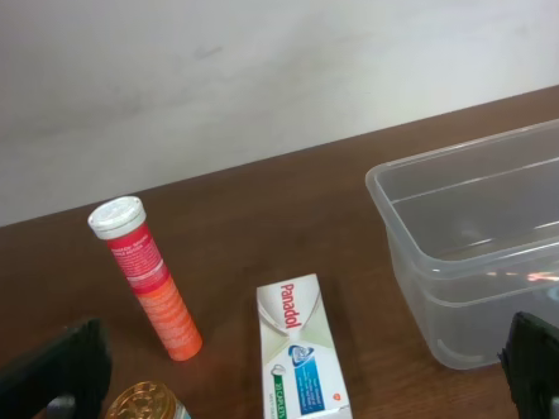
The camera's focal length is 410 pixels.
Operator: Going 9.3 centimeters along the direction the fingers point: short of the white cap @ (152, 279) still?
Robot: Yep
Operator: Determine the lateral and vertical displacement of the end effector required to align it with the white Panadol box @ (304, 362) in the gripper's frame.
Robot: Left: 0.4 centimeters, down: 14.4 centimeters
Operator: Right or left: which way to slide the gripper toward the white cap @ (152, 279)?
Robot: Left
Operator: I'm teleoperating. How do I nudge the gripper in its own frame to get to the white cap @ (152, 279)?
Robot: Left: 10.7 centimeters, down: 10.4 centimeters, forward: 15.4 centimeters
